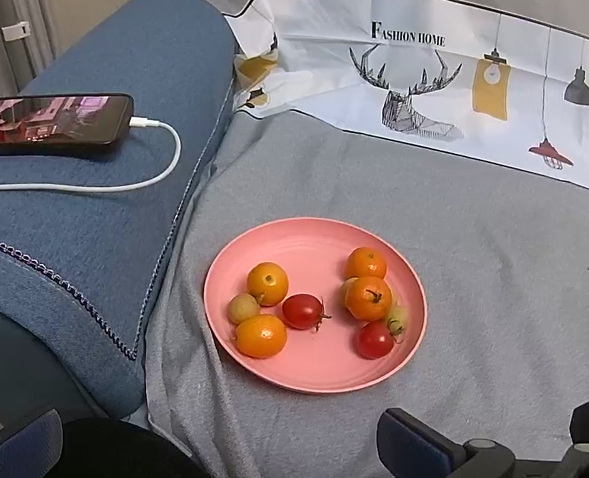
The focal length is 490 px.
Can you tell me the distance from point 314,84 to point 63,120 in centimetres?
48.8

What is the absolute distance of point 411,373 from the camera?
1.328ft

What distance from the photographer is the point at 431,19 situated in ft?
2.348

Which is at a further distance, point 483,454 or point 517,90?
point 517,90

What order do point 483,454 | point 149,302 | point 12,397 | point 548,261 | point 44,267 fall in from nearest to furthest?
point 483,454 → point 44,267 → point 12,397 → point 149,302 → point 548,261

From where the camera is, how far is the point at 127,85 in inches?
17.29

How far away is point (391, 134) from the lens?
0.682 metres

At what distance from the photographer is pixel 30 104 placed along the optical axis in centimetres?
36.5

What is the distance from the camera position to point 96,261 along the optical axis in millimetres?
311

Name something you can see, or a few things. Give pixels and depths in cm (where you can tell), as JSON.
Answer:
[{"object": "grey sofa cover", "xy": [529, 328], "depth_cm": 45.0}, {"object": "pink plate", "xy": [301, 249], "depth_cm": 48.9}, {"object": "phone", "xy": [34, 124], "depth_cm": 34.3}, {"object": "blue armrest", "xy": [79, 224], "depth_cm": 31.0}, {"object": "white cable", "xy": [127, 188]}, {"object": "pale fruit", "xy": [395, 319], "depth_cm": 41.3}]

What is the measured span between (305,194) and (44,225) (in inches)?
12.92

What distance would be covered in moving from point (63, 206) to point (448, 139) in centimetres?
55.6

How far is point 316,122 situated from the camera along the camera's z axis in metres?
0.677

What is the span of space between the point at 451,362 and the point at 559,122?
543 mm

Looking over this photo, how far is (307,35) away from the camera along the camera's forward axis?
754 mm

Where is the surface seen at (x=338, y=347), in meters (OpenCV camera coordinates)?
(0.039, 0.093, 0.413)

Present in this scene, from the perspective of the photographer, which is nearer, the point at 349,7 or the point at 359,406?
the point at 359,406

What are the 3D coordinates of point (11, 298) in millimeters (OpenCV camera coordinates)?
(-166, 33, 250)
